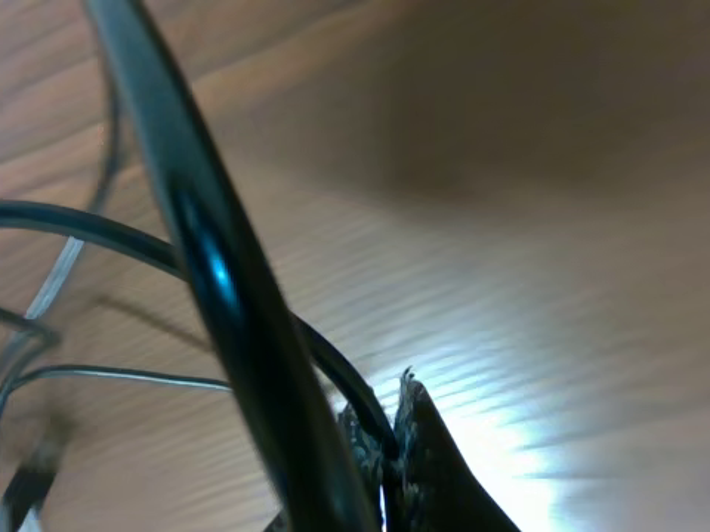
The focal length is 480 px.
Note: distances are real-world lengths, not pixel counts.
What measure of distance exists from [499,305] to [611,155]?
0.064 meters

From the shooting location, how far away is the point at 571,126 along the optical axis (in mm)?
161

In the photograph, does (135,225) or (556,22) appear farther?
(135,225)

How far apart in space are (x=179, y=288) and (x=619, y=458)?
7.18 inches

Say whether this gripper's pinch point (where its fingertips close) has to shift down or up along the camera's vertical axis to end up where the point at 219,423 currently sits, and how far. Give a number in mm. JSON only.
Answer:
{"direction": "down", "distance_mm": 32}

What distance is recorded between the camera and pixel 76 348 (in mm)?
214

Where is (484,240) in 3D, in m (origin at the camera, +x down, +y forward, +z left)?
(-0.009, 0.172, -0.047)

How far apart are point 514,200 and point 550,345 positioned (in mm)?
55

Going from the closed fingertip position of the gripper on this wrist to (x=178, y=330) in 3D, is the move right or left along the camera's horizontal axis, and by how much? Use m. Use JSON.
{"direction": "left", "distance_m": 0.077}

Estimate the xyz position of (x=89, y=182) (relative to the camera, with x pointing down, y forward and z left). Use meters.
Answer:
(-0.034, 0.202, 0.109)

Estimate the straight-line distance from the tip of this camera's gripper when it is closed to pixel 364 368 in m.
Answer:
0.093

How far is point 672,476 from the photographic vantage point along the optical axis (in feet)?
0.554

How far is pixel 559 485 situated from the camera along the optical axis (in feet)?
0.583

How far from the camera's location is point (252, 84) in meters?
0.183

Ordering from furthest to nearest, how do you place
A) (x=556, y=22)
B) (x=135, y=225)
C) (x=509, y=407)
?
(x=135, y=225)
(x=509, y=407)
(x=556, y=22)

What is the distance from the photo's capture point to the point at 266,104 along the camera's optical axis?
0.182 meters

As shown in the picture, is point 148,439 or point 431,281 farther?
point 148,439

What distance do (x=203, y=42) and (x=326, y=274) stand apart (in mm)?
100

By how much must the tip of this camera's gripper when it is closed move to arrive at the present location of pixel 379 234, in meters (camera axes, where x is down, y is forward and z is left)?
(-0.046, 0.085, -0.005)

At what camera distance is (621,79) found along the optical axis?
156mm

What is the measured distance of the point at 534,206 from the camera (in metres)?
0.167

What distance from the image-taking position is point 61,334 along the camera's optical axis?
214mm

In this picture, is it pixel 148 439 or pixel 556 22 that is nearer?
pixel 556 22

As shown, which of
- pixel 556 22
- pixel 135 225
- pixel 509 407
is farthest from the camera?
pixel 135 225

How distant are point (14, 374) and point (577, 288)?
0.798 ft

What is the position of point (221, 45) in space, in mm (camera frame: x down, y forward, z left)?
(-84, 183, 50)
